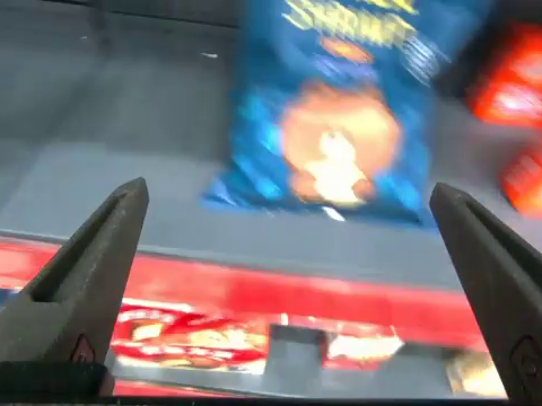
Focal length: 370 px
Along the viewing direction, how far away is the spot at (518, 279) (m)? Leave out the unit. Answer: 0.082
Along the viewing direction, how far away is the spot at (530, 85) (m)? Leave out the unit. Answer: 0.425
Along the viewing direction, how far away is the spot at (5, 338) (m)? Leave out the unit. Answer: 0.065
Along the viewing direction, how far away is the spot at (269, 379) (m)? Leave out the unit. Answer: 0.613
Along the viewing direction, how far away is the spot at (523, 214) (m)? Leave out the unit. Answer: 0.357
